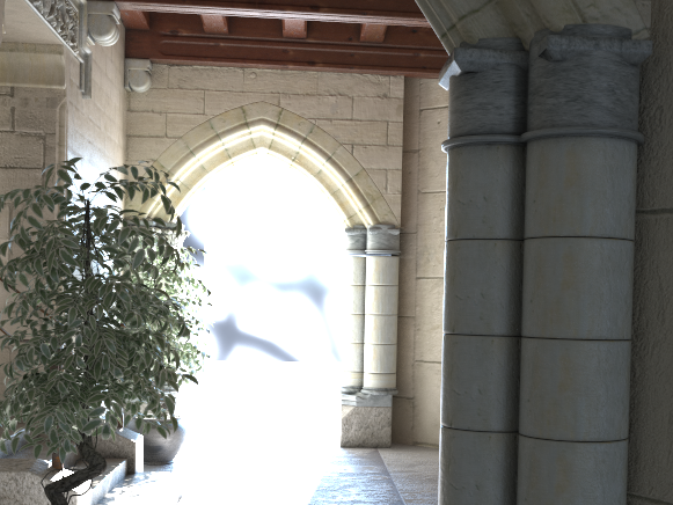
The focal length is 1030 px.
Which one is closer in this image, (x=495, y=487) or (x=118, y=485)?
(x=495, y=487)

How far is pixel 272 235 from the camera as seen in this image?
9972mm

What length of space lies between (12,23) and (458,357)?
3939 millimetres

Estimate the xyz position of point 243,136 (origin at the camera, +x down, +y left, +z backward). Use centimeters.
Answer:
(-90, 72, -821)

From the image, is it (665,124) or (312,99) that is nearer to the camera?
(665,124)

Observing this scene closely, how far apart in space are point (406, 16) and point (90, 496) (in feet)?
11.7

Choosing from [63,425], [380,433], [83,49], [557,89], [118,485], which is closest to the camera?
[557,89]

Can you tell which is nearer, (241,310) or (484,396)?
(484,396)

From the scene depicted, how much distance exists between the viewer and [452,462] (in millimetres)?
2474

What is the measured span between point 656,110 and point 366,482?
4436mm

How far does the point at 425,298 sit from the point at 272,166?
2.53 metres

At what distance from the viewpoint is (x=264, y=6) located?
655 centimetres

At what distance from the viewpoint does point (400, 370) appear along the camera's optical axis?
8.33m

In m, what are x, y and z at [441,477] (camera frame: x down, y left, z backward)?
(0.56, -0.26, -2.52)

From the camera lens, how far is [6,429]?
12.5 ft

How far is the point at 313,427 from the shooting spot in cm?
928

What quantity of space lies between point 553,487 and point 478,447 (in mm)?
223

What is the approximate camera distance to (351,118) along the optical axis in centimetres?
817

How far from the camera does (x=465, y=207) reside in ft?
8.17

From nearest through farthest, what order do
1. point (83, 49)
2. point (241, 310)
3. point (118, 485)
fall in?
1. point (118, 485)
2. point (83, 49)
3. point (241, 310)

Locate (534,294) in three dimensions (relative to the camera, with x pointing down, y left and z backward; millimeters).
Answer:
(97, -458, -2350)

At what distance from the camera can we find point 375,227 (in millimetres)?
8125

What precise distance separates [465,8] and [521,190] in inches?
17.9
